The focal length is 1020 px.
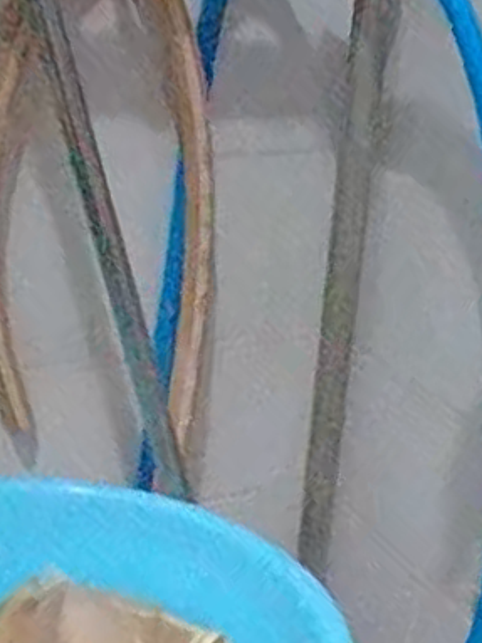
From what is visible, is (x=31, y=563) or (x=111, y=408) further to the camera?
(x=111, y=408)

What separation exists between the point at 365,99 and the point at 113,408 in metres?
0.31

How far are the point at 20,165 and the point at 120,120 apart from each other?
0.07 meters

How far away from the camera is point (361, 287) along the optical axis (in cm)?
79.8

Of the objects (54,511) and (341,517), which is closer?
(54,511)

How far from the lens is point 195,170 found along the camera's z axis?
72.9 centimetres

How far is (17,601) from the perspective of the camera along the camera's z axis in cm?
66.2

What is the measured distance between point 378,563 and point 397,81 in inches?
15.51

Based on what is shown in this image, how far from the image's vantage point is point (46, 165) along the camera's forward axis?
723mm

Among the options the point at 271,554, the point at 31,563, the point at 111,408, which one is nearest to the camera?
the point at 271,554

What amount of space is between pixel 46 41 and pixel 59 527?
31.9 centimetres

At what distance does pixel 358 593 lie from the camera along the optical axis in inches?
33.94

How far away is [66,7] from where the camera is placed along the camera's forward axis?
0.65m

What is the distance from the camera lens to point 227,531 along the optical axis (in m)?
0.66

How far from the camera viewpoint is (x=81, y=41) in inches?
26.22

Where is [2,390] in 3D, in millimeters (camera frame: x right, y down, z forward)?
(-180, 53, 780)

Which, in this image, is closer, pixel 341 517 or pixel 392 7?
pixel 392 7

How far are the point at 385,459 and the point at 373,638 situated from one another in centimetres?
16.1

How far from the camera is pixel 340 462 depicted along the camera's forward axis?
853mm

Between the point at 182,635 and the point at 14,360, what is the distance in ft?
0.81

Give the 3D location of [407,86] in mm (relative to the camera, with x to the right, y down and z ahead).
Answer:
(118, -165, 732)

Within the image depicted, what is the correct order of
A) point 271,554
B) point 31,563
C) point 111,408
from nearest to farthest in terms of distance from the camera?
point 271,554, point 31,563, point 111,408

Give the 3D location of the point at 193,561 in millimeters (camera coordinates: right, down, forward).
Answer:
(-31, 157, 663)
